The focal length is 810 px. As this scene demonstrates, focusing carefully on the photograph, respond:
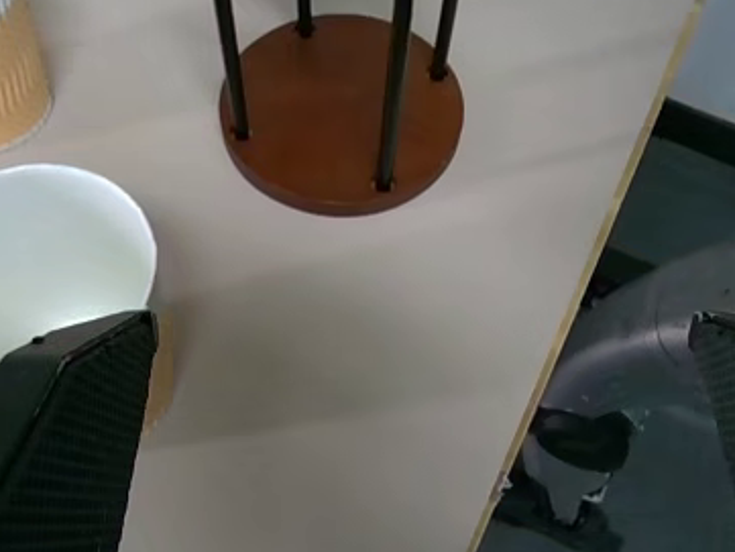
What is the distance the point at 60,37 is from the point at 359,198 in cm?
16.8

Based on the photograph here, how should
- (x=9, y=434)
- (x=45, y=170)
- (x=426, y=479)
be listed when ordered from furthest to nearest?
(x=426, y=479), (x=45, y=170), (x=9, y=434)

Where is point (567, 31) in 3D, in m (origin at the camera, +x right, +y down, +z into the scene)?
(0.093, -0.114, 0.379)

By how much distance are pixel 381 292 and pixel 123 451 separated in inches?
8.98

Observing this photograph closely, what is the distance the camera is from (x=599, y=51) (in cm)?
37.5

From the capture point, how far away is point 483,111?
35.7 centimetres

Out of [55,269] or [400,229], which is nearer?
[55,269]

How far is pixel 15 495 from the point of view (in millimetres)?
64

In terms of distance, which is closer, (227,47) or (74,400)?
(74,400)

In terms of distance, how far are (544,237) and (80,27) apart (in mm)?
234

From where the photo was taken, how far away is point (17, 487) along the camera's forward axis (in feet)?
0.211

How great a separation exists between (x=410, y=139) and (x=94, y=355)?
0.270m

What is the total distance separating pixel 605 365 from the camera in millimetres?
630

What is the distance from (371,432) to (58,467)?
225 mm

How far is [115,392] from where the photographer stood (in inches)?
3.49

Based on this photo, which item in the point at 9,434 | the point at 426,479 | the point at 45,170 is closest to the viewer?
the point at 9,434

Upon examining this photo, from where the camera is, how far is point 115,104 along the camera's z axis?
353 millimetres

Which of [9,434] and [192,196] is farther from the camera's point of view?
[192,196]

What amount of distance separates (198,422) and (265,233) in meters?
0.082

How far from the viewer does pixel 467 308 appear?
314 mm

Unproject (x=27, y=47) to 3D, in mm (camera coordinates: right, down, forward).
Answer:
(-134, -90, 310)

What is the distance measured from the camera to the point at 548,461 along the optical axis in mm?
776

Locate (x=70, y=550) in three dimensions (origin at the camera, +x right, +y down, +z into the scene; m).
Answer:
(-0.028, 0.026, 0.074)
